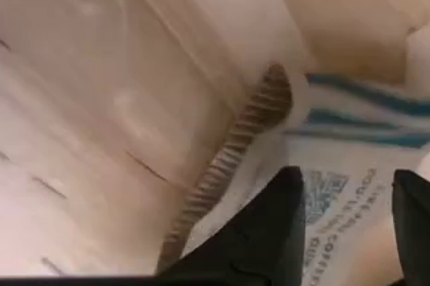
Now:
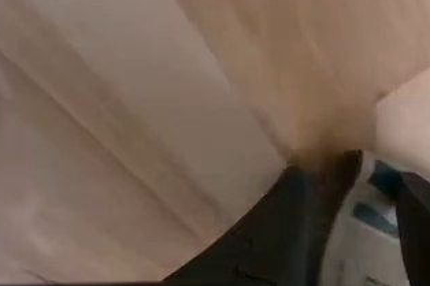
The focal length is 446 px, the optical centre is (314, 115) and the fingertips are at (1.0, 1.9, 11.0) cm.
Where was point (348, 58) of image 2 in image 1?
out of view
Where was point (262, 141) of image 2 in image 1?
[308, 60]
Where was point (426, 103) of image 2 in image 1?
out of view
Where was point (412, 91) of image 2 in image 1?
out of view
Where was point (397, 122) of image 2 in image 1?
[425, 56]
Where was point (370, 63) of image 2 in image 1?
[404, 1]
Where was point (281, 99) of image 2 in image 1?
[327, 25]
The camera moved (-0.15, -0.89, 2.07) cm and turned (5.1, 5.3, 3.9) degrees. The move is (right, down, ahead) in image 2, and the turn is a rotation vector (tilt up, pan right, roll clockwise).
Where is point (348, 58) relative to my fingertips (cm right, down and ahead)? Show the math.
Match in image 1: out of view, so can't triangulate
Estimated depth ≈ 9.5 cm
Right of the camera = (x − centre x) × depth ÷ focal length = (348 − 314) × 9.5 ÷ 446 = 0.7 cm
Down from the camera = (y − centre y) × depth ÷ focal length = (58 − 115) × 9.5 ÷ 446 = -1.2 cm
Offset = (right, down, depth) − fingertips = (0.7, -1.2, 9.5) − (1.0, 1.9, 11.0) = (-0.3, -3.1, -1.5) cm
Between the fingers? no
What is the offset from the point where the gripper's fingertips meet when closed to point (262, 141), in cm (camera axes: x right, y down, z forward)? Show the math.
Match in image 1: (308, 60)
Lens distortion: small
With the camera's turn undone = (308, 60) rotated by (-5.1, -5.3, -3.9) degrees = (264, 102)
Parallax in y = 102 − 141 = -39 px
Pixels from centre = 102 − 115 = -13 px
Depth = (focal length × move down − pixels from centre × move ahead) ÷ parallax = (446 × (-0.89) − (-13) × 2.07) ÷ (-39) = (-396.94 − (-26.91)) ÷ (-39) = -370.03 ÷ (-39) = 9.5 cm
Right of the camera = (x − centre x) × depth ÷ focal length = (262 − 314) × 9.5 ÷ 446 = -1.1 cm
Down from the camera = (y − centre y) × depth ÷ focal length = (141 − 115) × 9.5 ÷ 446 = 0.6 cm
Offset = (right, down, depth) − fingertips = (-1.1, 0.6, 9.5) − (1.0, 1.9, 11.0) = (-2.1, -1.3, -1.5) cm
Between the fingers? maybe
